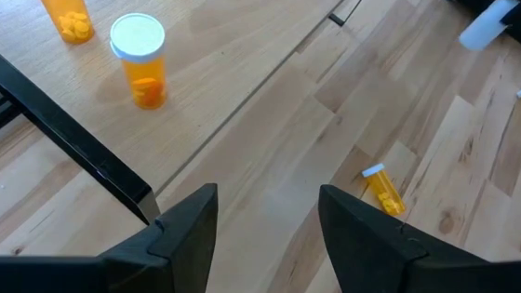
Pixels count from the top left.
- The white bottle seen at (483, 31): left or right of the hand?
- right
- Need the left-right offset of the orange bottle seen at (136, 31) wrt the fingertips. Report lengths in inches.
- left: 2.6 inches
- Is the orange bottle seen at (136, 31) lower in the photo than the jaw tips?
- no
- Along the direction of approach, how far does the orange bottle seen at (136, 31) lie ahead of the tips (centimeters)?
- 6.4 centimeters
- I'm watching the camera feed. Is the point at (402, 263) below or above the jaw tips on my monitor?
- below
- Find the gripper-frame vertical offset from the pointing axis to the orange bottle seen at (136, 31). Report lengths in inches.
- up: 2.3 inches
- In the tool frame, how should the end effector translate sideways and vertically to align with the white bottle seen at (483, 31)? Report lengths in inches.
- right: 10.9 inches, up: 2.5 inches
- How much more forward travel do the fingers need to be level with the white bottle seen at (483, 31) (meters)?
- 0.295 meters
